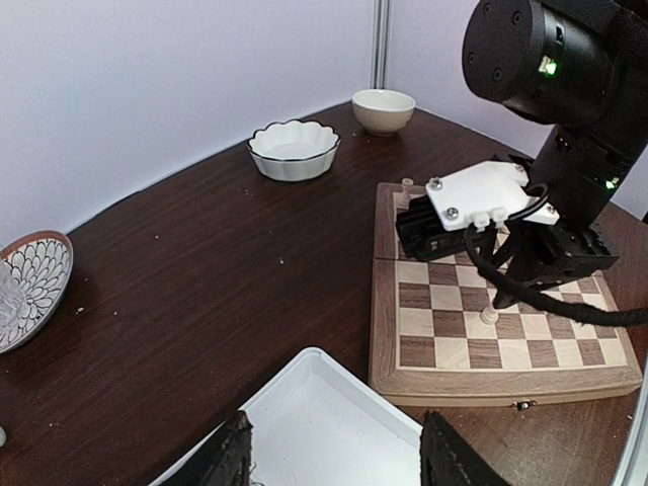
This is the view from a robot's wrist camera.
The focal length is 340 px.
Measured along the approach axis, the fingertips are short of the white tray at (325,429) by 10.2 centimetres.
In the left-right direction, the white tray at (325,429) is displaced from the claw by 0.9 centimetres left.
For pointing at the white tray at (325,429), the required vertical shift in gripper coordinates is down.
